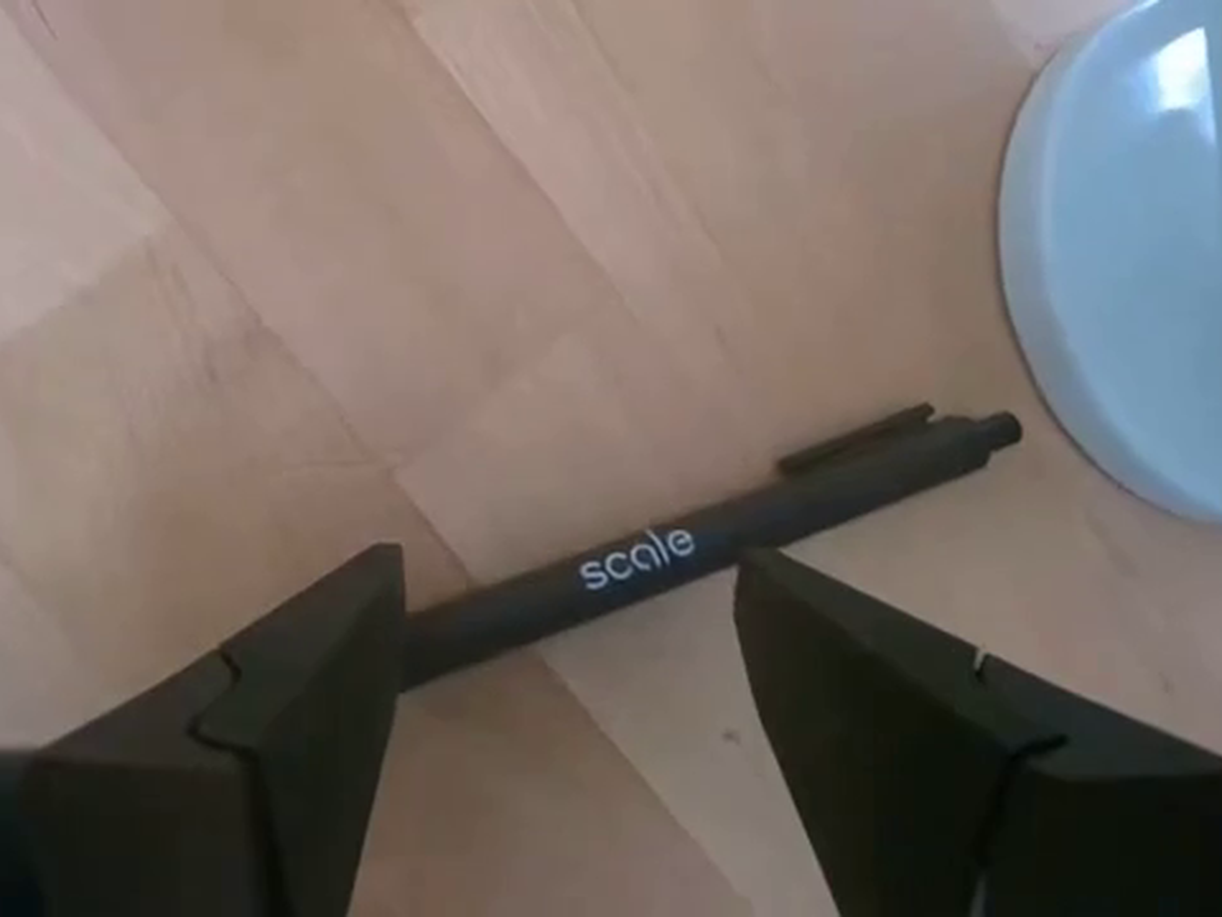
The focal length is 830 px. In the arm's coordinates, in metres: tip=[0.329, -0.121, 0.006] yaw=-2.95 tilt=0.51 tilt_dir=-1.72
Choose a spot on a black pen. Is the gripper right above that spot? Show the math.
Black pen: at (711, 541)
Spot straight below the gripper: (565, 597)
Gap right in the picture ≈ 0.022 m
Gap up in the picture ≈ 0.009 m
Picture right, in the arm's axes = (cos(yaw), sin(yaw)) = (cos(-2.95), sin(-2.95)) = (-0.982, -0.190)
Picture up, in the arm's axes = (-sin(yaw), cos(yaw)) = (0.190, -0.982)
Move = gap right · picture right + gap up · picture up = 0.022 · (-0.982, -0.190) + 0.009 · (0.190, -0.982) = (-0.020, -0.013) m
Goal = tip + move = (0.329, -0.121) + (-0.020, -0.013) = (0.309, -0.134) m
Distance to move = √((-0.020)² + (-0.013)²) = 0.024 m
Lined up (within 0.02 m)? 0.024 ≥ 0.02, so no
